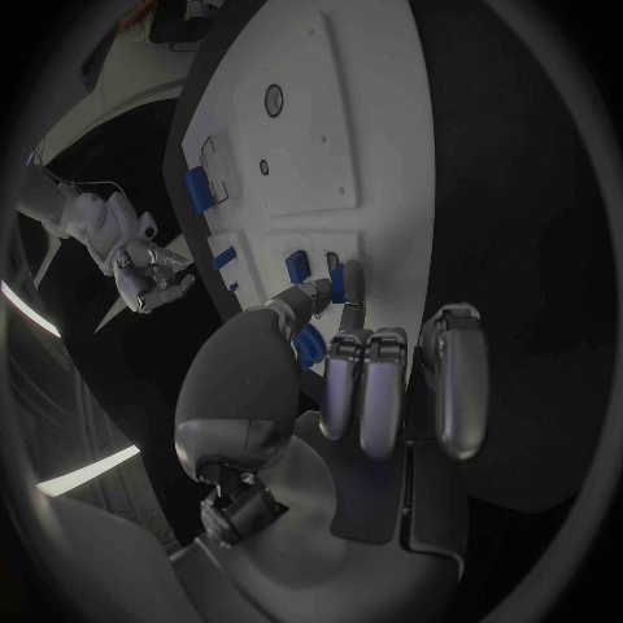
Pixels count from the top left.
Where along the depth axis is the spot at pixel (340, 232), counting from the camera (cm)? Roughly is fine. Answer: Roughly 13 centimetres.
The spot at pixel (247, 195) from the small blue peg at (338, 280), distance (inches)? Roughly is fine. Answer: Roughly 6 inches in a straight line.
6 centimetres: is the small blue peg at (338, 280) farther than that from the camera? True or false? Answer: True
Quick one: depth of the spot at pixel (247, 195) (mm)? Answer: 187 millimetres, roughly.
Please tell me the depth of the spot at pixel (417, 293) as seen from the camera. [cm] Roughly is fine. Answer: That's 12 centimetres.
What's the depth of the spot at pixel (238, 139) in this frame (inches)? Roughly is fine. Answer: The depth is 6 inches.
